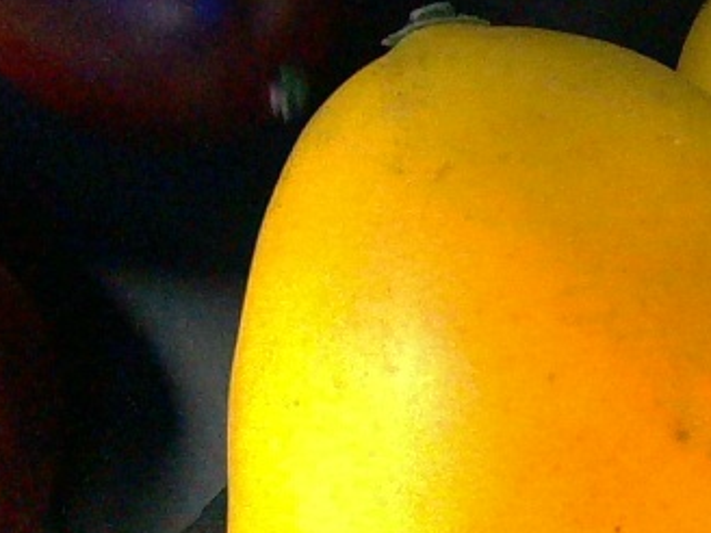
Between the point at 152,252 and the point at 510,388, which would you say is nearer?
the point at 510,388

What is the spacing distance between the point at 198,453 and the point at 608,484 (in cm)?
12.9

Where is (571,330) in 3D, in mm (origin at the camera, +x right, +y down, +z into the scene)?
(16, 5, 61)

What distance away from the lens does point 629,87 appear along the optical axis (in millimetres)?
70

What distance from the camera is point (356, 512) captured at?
0.063 m

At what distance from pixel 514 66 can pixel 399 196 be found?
0.051ft

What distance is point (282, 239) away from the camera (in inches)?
2.95

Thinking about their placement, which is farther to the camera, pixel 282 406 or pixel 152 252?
pixel 152 252

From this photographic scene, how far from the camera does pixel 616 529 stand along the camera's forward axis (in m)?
0.059

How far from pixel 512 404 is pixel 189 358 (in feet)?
0.426

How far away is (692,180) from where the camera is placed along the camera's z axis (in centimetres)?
6.5

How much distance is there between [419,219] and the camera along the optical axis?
0.216ft

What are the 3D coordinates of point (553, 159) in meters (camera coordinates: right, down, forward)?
(0.015, -0.008, 0.065)

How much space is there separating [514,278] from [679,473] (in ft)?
0.060

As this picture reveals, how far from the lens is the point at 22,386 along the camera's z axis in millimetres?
159

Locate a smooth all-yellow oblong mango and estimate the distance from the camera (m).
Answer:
[579,432], 0.060 m

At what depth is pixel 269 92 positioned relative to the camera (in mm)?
154
